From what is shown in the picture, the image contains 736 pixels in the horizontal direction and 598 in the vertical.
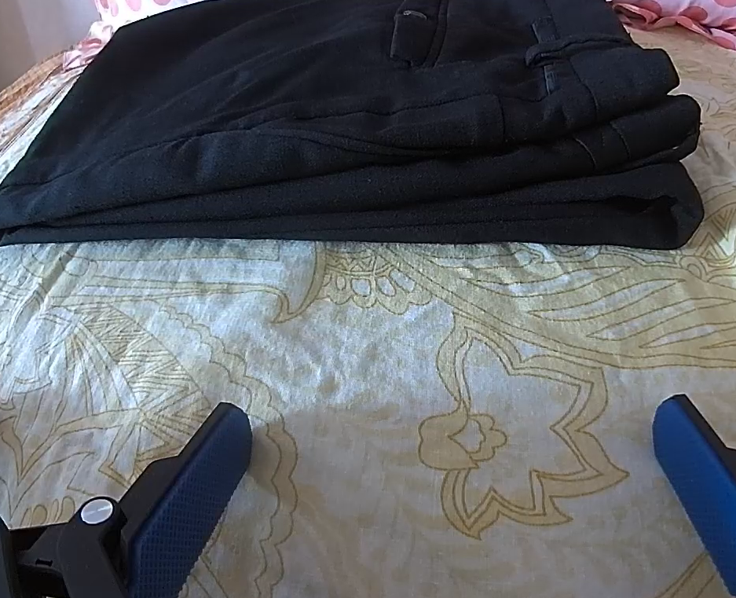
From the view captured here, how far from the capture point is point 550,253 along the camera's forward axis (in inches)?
6.16

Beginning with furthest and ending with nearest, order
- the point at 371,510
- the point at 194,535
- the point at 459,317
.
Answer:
the point at 459,317, the point at 371,510, the point at 194,535

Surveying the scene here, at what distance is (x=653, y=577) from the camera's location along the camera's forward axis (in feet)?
0.280

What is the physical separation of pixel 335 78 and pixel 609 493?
22.2 cm

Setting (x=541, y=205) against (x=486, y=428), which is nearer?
(x=486, y=428)

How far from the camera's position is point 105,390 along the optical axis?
15.3cm

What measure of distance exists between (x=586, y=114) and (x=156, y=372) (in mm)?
180

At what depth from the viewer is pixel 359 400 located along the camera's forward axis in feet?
0.438

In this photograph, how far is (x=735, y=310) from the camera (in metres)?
0.126

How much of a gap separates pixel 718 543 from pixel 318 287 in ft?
0.458

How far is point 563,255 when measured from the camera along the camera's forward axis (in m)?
0.154

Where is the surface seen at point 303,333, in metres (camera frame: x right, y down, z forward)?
(-0.020, 0.011, 0.153)

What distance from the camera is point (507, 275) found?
6.03 inches

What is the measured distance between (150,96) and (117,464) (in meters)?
0.228

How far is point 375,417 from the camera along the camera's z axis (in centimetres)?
12.9

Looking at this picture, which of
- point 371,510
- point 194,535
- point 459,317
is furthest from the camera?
point 459,317

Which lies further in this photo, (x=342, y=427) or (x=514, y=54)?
(x=514, y=54)

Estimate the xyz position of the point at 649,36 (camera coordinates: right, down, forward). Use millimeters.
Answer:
(197, -191, 271)

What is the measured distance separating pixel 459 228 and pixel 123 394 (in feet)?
0.428

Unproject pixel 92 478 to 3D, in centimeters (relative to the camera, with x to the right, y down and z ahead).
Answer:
(-9.0, 5.7, 13.0)

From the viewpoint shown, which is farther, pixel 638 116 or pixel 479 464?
pixel 638 116

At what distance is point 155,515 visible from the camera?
7.8 cm

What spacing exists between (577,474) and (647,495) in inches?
0.76
